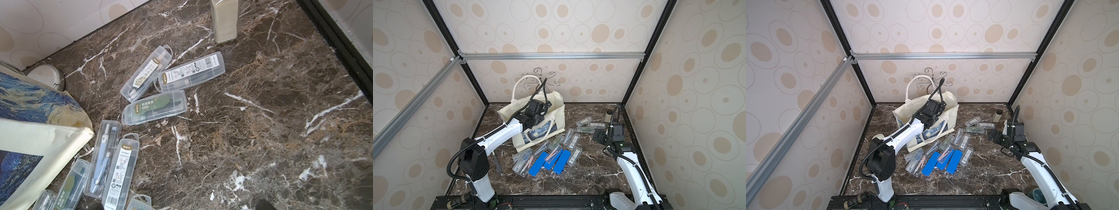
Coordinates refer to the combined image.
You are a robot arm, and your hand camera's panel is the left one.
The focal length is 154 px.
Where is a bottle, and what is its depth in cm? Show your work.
Position in the image: (224, 15)
Opposite edges: (211, 14), (237, 14)
Size in the image = 237 - 211 = 26 px
True size ≈ 4.3 cm
Distance from the camera = focal length × true size / size in the image = 154 × 4.3 / 26 = 25.5 cm
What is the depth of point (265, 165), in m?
0.234
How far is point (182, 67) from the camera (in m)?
0.298
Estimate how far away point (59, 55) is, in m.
0.450
